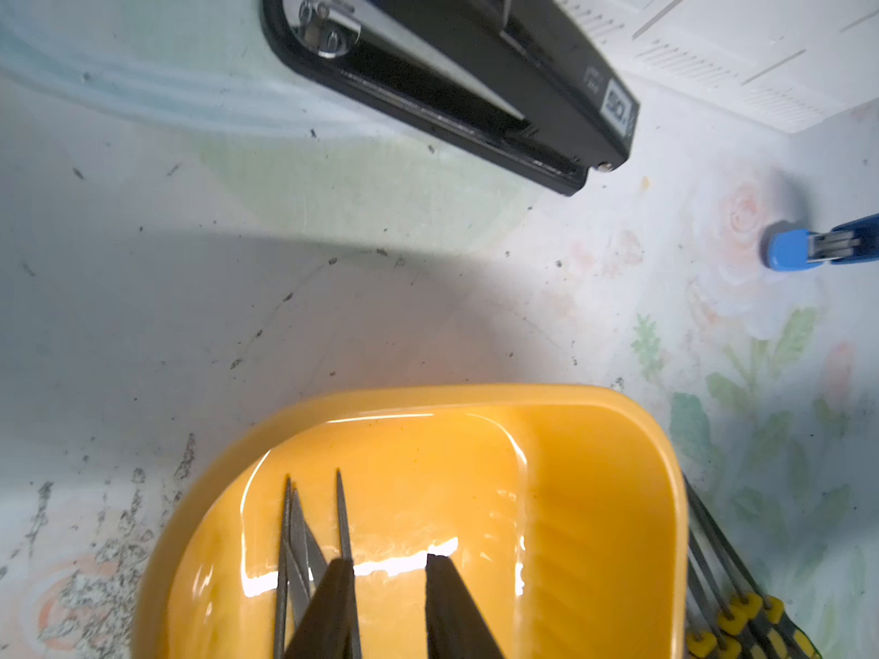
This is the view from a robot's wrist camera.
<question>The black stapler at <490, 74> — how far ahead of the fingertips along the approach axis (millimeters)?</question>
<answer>89 mm</answer>
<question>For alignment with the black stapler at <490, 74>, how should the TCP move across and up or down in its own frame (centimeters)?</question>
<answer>3.4 cm to the right / 11.0 cm up</answer>
